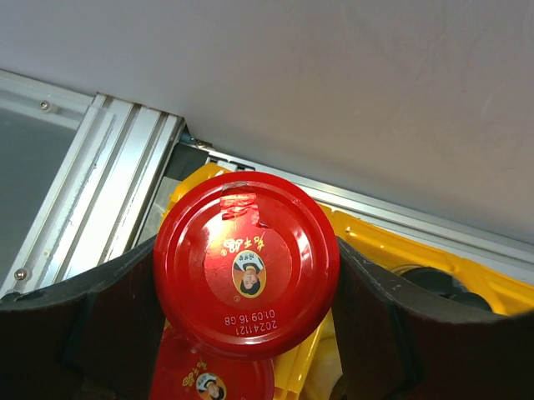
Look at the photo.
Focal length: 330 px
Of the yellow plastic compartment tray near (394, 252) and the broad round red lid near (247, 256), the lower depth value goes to the broad round red lid.
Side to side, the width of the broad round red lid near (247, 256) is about 62 mm.
